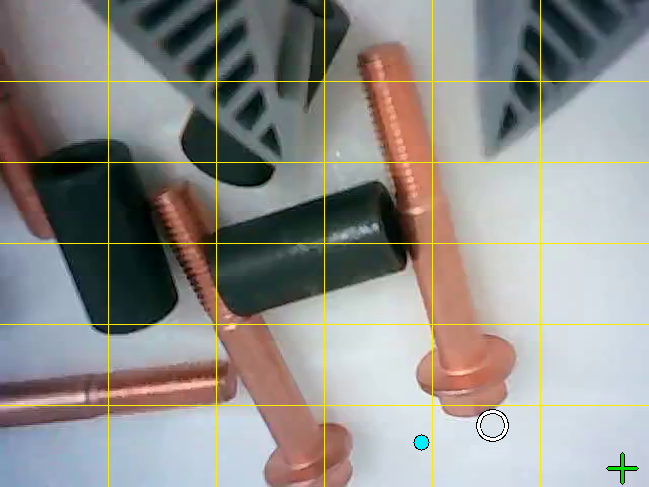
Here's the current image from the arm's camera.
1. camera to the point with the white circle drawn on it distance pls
Close to 0.155 m.
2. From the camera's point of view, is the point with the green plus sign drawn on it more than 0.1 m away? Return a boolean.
true
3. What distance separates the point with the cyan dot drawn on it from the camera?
Maybe 0.153 m.
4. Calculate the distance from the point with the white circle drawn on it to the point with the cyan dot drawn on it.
I'd say 0.025 m.
